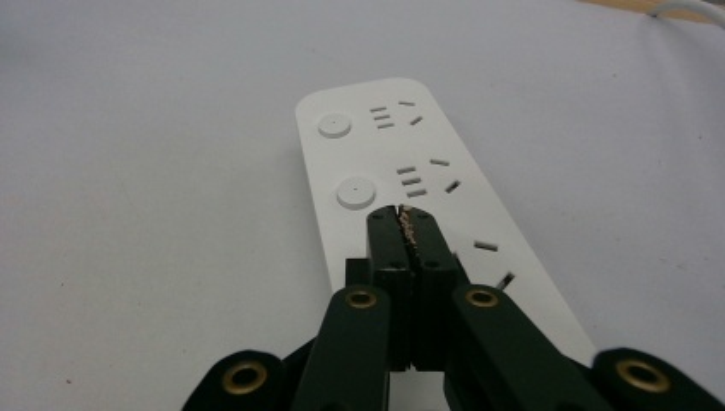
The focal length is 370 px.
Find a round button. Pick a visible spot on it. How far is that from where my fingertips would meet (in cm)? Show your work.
Where the fingertips would meet: pixel (391, 226), depth ~ 11.2 cm
Round button: pixel (358, 190), depth ~ 13.9 cm
Ahead = object depth - fingertip depth = 13.9 - 11.2 = 2.7 cm
Right of the fingertips ~ -1.0 cm
Down from the fingertips ~ -1.2 cm
Total distance = sqrt(ahead**2 + right**2 + down**2) = sqrt(2.7**2 + (-1.0)**2 + (-1.2)**2) = 3.1 cm
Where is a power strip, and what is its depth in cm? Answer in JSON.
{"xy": [402, 163], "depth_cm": 14.9}
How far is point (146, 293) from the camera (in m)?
0.15
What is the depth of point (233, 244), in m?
0.17
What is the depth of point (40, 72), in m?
0.27
